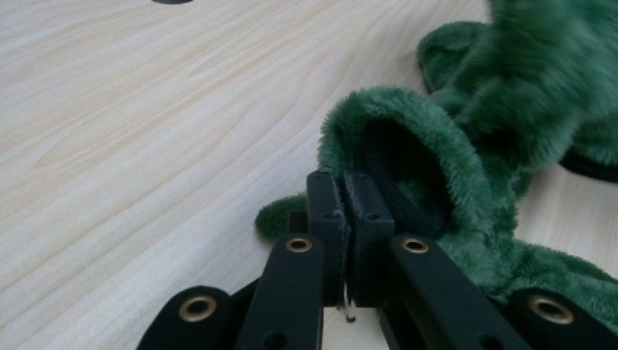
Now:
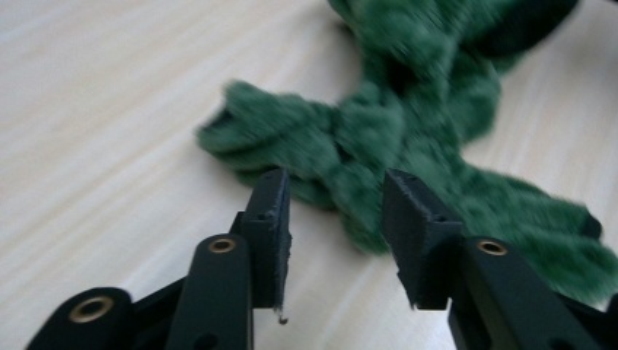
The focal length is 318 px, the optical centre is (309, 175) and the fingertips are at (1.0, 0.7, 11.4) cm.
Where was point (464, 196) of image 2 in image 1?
[514, 276]
